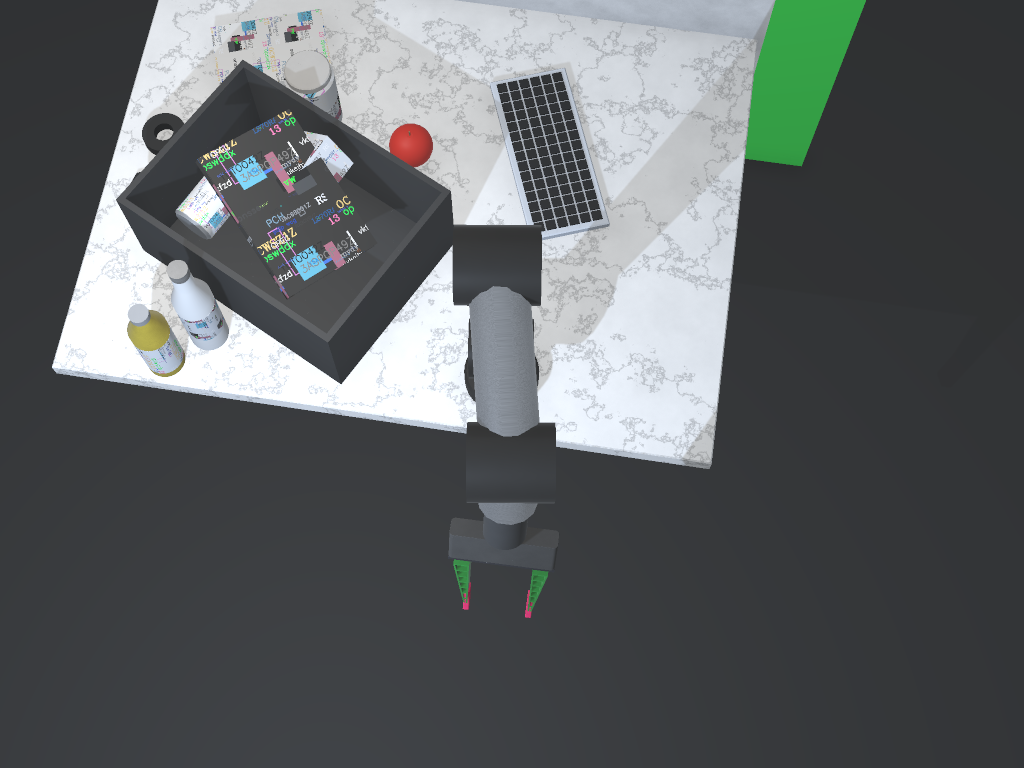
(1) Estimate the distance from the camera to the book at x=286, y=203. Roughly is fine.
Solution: Estimated at 2.1 metres.
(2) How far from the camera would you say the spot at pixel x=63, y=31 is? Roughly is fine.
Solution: About 3.5 metres.
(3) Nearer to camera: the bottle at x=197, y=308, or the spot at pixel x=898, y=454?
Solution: That would be the bottle at x=197, y=308.
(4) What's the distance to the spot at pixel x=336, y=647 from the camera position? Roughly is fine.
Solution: 2.9 metres from the camera.
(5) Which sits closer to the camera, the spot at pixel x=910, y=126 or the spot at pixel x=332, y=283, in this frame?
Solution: That's the spot at pixel x=332, y=283.
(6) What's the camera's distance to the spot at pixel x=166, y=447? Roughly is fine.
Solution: Estimated at 3.1 metres.
